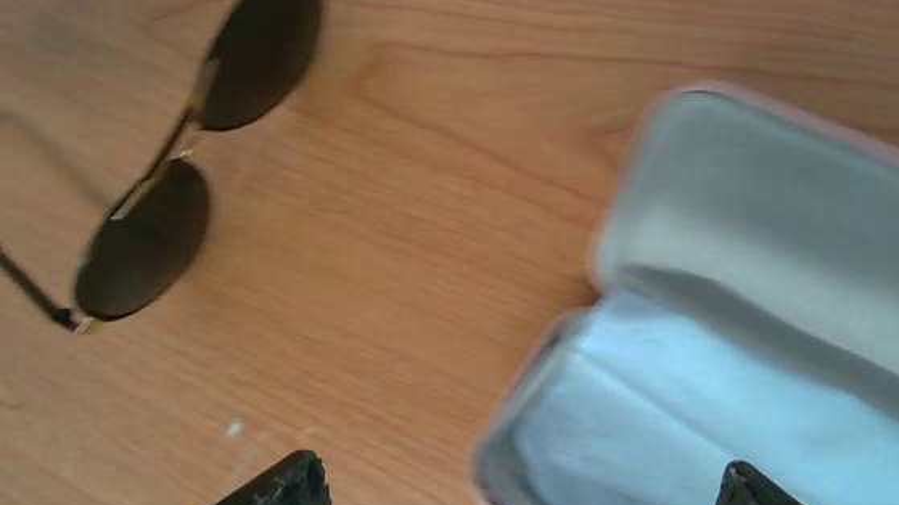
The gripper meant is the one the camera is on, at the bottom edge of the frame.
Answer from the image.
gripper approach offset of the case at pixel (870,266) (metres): 0.093
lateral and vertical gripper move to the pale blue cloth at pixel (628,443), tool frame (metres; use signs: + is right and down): [+0.029, +0.052]
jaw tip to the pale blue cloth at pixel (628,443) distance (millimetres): 87
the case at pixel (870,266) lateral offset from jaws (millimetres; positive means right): +101
